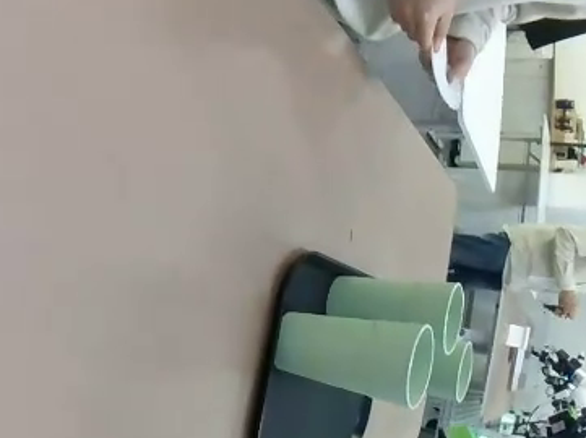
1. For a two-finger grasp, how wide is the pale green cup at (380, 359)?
7.3 cm
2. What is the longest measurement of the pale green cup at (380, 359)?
16.6 cm
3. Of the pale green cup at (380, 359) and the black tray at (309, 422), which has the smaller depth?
the pale green cup
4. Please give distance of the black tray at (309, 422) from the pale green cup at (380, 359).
22.1 cm
